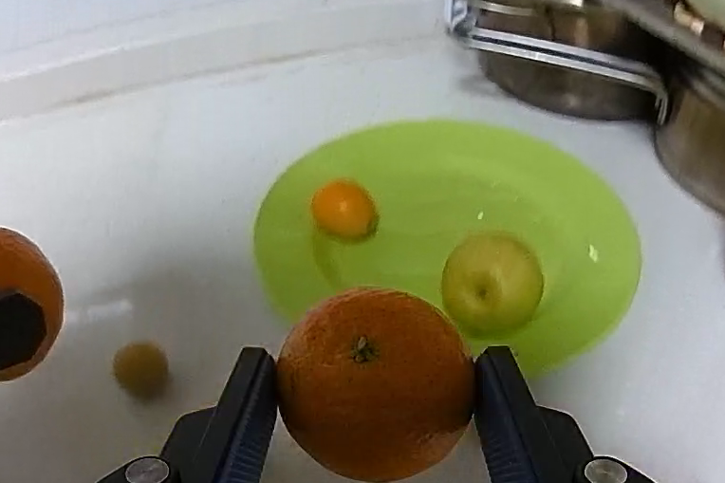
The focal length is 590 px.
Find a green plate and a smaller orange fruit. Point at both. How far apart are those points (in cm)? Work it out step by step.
Green plate: at (442, 182), depth ≈ 38.7 cm
Smaller orange fruit: at (343, 208), depth ≈ 32.9 cm
Offset in the image plane ≈ 6.5 cm
Depth offset = 38.7 - 32.9 = 5.8 cm
Straight-line distance = √(offset in the image plane² + depth offset²) = √(6.5² + 5.8²) = 8.7 cm
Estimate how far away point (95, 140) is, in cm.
44.6
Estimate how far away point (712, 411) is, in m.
0.246
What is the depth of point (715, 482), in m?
0.215
